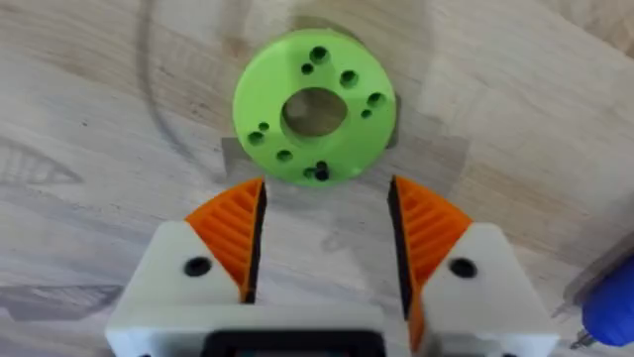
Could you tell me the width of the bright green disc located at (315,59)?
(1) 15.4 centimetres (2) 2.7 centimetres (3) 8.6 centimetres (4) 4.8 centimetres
3

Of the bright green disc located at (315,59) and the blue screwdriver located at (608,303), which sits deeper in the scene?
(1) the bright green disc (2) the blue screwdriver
2

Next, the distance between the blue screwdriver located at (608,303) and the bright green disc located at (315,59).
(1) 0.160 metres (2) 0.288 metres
2

